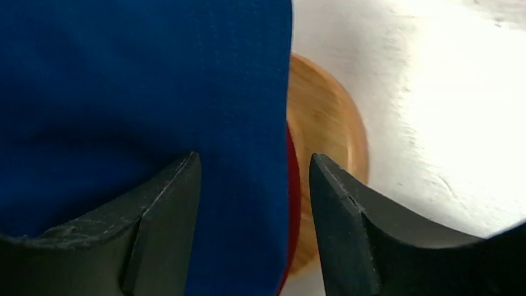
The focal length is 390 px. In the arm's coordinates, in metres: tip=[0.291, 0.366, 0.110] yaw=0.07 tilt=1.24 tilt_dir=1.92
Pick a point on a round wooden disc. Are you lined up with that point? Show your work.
Round wooden disc: at (328, 137)
Going straight down, the gripper lands at: (252, 156)
Error right in the picture ≈ -0.009 m (as if seen from straight overhead; perspective puts the point's pixel right of the landing spot)
Error up in the picture ≈ 0.021 m
Picture right, in the arm's axes = (cos(yaw), sin(yaw)) = (cos(0.07), sin(0.07)) = (0.998, 0.070)
Picture up, in the arm's axes = (-sin(yaw), cos(yaw)) = (-0.070, 0.998)
Move = error right * picture right + error up * picture up = -0.009 * (0.998, 0.070) + 0.021 * (-0.070, 0.998) = (-0.010, 0.020) m
Goal = tip + move = (0.291, 0.366) + (-0.010, 0.020) = (0.281, 0.386) m
Length of the move = sqrt((-0.010)^2 + 0.020^2) = 0.022 m
Lined up (within 0.02 m)? 0.022 >= 0.02, so no
